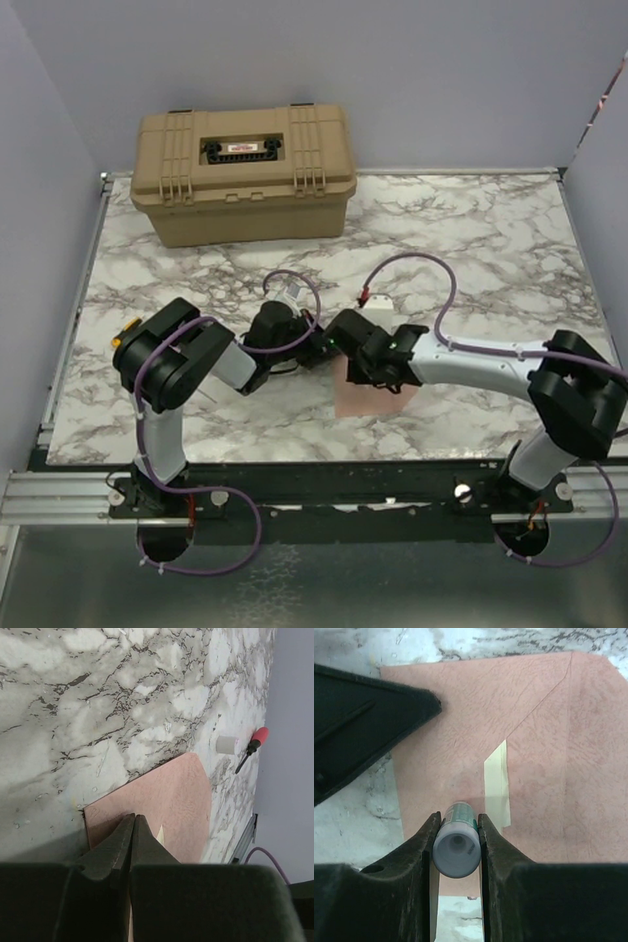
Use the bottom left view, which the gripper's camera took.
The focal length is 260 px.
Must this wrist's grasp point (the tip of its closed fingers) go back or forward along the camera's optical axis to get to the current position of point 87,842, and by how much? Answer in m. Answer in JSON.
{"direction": "back", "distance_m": 0.030}

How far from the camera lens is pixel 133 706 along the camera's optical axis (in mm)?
140

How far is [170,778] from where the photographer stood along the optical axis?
19.1 cm

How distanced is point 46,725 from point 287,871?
78.8cm

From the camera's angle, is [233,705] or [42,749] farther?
[233,705]

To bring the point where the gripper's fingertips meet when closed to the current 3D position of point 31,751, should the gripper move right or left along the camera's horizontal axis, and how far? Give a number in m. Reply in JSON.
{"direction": "left", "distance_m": 0.031}

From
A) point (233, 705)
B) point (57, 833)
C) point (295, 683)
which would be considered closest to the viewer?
point (57, 833)

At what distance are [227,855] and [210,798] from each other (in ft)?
0.739

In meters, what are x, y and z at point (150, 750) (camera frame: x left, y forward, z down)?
(0.005, 0.164, -0.022)

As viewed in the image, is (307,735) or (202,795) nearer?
(202,795)

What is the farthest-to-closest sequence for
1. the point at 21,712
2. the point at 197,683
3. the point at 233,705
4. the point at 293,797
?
the point at 293,797 → the point at 233,705 → the point at 197,683 → the point at 21,712

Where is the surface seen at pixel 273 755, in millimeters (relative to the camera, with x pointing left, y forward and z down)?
(-286, 639, -71)

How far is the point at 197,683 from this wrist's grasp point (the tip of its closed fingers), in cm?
13.2

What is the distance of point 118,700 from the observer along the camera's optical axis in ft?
0.419

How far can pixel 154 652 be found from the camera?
15.0 centimetres

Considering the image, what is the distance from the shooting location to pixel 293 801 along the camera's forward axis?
2.140 feet

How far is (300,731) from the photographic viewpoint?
599 millimetres

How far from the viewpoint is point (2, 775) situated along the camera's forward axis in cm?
8.1

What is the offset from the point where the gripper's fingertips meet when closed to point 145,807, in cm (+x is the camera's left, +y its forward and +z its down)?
(-0.6, 1.8, -0.6)

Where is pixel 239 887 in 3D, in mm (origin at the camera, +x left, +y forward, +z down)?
(-10, 32, 13)

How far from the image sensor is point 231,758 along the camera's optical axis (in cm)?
37.0

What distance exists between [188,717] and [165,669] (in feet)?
0.169

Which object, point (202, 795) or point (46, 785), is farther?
point (202, 795)

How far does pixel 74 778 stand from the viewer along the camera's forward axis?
0.110 meters

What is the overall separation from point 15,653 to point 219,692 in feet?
0.735

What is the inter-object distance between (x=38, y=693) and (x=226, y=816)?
35.4 centimetres
